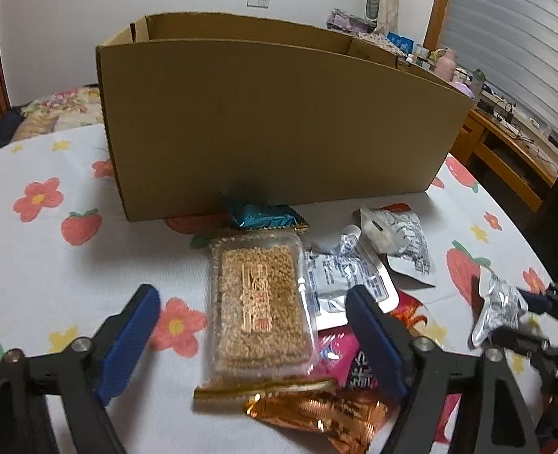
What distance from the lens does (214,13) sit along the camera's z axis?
251 millimetres

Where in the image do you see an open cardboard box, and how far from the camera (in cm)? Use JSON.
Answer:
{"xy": [269, 128], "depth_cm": 15.3}

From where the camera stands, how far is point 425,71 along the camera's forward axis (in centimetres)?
23.7

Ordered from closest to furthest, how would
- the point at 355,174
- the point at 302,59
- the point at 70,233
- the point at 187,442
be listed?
1. the point at 187,442
2. the point at 302,59
3. the point at 70,233
4. the point at 355,174

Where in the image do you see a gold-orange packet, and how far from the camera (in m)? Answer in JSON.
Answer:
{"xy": [319, 413], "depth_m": 0.101}

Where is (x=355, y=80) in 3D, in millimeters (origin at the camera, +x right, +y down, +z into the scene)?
(48, -87, 142)

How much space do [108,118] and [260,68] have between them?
0.08 metres

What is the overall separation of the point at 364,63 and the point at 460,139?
52.83 inches

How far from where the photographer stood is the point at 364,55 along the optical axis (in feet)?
1.03

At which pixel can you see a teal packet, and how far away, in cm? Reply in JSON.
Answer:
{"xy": [264, 217], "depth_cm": 17.0}

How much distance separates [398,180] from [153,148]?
21.3 centimetres

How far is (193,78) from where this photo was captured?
113 millimetres

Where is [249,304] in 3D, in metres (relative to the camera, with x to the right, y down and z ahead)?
(-0.014, 0.038, 0.130)

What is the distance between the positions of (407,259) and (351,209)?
6.8 cm

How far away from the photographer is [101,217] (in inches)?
6.64

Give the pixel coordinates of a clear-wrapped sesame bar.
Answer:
(259, 301)

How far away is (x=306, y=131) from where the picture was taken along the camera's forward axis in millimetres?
163

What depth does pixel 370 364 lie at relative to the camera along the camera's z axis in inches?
3.41

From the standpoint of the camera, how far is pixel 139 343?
86 millimetres

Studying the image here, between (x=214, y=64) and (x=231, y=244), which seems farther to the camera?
(x=231, y=244)

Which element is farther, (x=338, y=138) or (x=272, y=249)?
(x=338, y=138)
